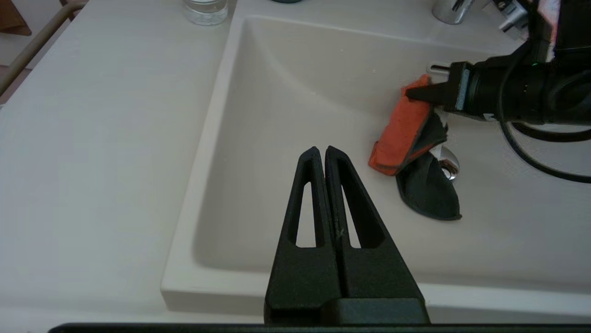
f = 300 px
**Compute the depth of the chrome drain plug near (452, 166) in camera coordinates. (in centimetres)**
43.4 centimetres

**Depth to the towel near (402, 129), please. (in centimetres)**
39.1 centimetres

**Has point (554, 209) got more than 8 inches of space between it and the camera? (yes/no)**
Yes

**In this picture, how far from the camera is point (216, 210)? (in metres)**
0.274 metres

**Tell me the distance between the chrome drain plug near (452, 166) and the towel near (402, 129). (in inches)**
4.3 inches

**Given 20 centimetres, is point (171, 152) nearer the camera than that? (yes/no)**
No

